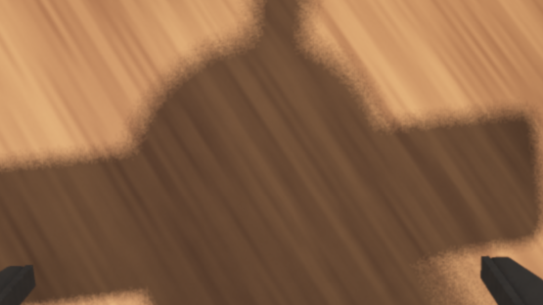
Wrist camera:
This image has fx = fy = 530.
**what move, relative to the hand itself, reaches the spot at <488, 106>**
right by 6.4 cm / up by 2.9 cm / forward by 3.8 cm

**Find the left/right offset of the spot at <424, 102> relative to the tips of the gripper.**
right by 4.5 cm

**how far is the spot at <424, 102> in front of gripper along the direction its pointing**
3.6 cm

